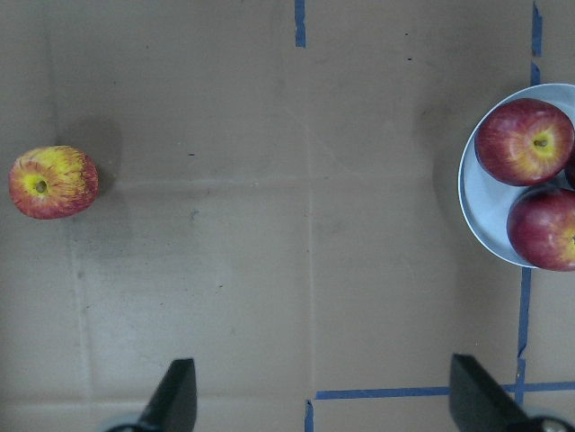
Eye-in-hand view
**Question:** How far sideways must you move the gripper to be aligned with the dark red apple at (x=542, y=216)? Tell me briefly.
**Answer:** It comes to 21.7 cm right.

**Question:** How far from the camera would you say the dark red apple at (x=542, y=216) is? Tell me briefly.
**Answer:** The depth is 38.0 cm.

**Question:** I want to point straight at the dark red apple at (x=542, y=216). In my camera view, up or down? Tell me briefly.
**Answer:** Go up to aim at the dark red apple at (x=542, y=216).

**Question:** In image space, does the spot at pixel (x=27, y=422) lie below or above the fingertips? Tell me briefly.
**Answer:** In the image, the spot at pixel (x=27, y=422) is below the fingertips.

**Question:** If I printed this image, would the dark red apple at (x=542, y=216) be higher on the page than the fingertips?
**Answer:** Yes.

